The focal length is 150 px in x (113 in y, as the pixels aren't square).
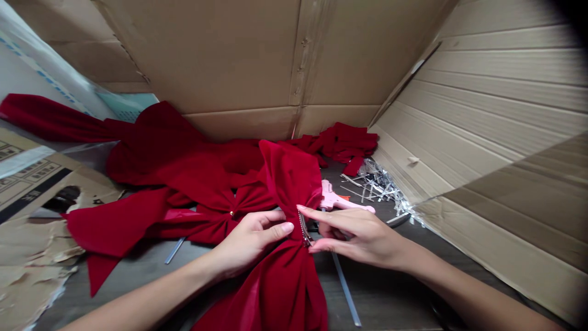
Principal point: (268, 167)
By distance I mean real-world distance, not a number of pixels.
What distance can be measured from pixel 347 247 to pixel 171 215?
276 mm

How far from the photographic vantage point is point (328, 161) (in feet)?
1.557

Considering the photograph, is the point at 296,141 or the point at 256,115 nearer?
the point at 256,115

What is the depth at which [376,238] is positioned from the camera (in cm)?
15.0

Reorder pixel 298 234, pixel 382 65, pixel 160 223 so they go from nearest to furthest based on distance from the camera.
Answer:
pixel 298 234 < pixel 160 223 < pixel 382 65

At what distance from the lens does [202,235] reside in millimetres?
246

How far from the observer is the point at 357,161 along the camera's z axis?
444mm

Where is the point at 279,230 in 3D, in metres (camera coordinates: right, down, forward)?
(0.014, 0.110, 0.196)

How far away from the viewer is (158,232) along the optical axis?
0.821ft

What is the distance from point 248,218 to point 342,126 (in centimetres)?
45.9

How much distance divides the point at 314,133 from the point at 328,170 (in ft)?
0.657

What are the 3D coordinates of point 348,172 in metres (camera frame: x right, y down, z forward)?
(0.225, 0.017, 0.416)

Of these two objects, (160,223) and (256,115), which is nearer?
(160,223)

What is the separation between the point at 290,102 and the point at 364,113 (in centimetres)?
24.7

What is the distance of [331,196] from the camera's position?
0.317m

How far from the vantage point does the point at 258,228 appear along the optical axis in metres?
0.199

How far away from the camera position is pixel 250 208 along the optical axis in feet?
0.953

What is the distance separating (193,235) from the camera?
0.821 feet

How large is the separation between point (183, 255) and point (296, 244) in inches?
7.74

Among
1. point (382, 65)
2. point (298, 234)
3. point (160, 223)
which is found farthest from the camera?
point (382, 65)

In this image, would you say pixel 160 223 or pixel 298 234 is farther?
pixel 160 223

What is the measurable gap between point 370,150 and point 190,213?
507mm

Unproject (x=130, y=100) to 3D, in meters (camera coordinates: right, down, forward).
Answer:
(-0.331, -0.214, 0.358)
